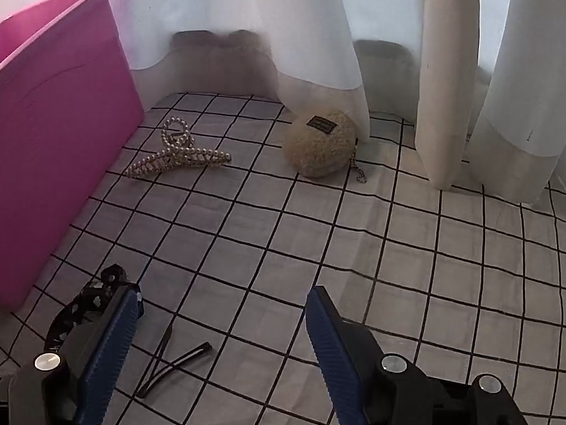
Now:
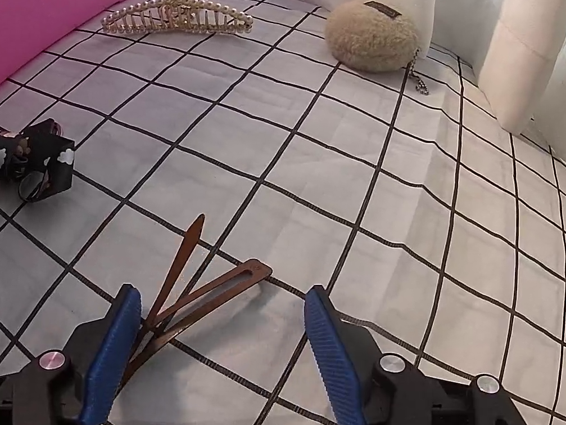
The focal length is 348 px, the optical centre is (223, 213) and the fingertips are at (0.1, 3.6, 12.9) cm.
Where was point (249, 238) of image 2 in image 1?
[245, 324]
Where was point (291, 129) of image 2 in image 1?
[265, 247]
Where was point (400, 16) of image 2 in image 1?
[335, 127]
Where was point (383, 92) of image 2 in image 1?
[329, 193]
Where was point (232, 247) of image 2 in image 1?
[237, 331]
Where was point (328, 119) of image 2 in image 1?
[288, 233]
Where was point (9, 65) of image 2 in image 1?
[68, 214]
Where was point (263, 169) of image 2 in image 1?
[250, 282]
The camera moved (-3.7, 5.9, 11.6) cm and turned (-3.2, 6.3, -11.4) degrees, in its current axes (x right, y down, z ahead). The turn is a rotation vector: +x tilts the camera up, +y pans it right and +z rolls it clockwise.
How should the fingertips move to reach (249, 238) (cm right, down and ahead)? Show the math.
In image 1: (245, 324)
Lens distortion: too large to triangulate
Estimated depth ≈ 14.0 cm
Right of the camera = (x - centre x) · depth / focal length = (249 - 223) · 14.0 / 348 = 1.0 cm
Down from the camera = (y - centre y) · depth / focal length = (238 - 213) · 14.0 / 348 = 1.0 cm
From the fingertips = (right, down, depth) - fingertips = (1.0, 1.0, 14.0) - (0.1, 3.6, 12.9) = (0.9, -2.6, 1.1) cm
If I closed now, would that point be between the fingertips? no
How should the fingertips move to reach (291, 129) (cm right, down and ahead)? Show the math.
In image 1: (265, 247)
Lens distortion: small
With the camera's turn undone = (265, 247) rotated by (3.2, -6.3, 11.4) degrees = (221, 231)
Shift in y = 231 - 129 = 102 px
Pixels from centre = 231 - 213 = 18 px
Depth = (focal length · move down - pixels from centre · move ahead) / shift = (348 · 5.9 - 18 · 11.6) / 102 = (2053.2 - 208.8) / 102 = 1844.4 / 102 = 18.1 cm
Right of the camera ≈ 3.7 cm
Down from the camera ≈ -4.5 cm
From the fingertips = (right, down, depth) - fingertips = (3.7, -4.5, 18.1) - (0.1, 3.6, 12.9) = (3.6, -8.1, 5.2) cm
If I closed now, would that point be between the fingertips? no
